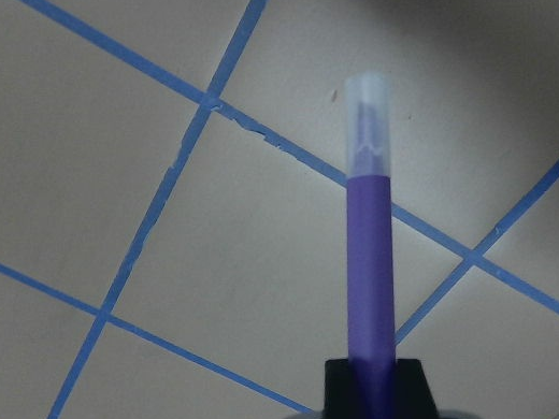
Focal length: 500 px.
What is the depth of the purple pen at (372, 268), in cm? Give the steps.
Actual size ≈ 1.5 cm
Opposite edges: (347, 269), (392, 268)
Size in the image = √((392 - 347)² + (269 - 268)²) = 45 px
Distance = focal length × actual size / size in the image = 500 × 1.5 / 45 = 16.7 cm
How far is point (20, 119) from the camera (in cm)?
37.1
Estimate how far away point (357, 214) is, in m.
0.170
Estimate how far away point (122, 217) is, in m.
0.408
